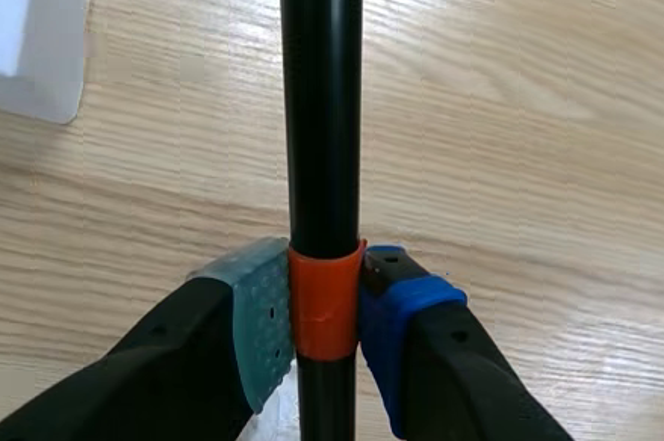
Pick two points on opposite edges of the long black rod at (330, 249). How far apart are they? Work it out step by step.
Actual size ≈ 1.4 cm
Edges: (289, 249), (362, 249)
Apparent size = 362 − 289 = 73 px
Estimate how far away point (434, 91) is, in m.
0.296
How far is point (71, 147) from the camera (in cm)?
25.2
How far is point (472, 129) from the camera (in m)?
0.303
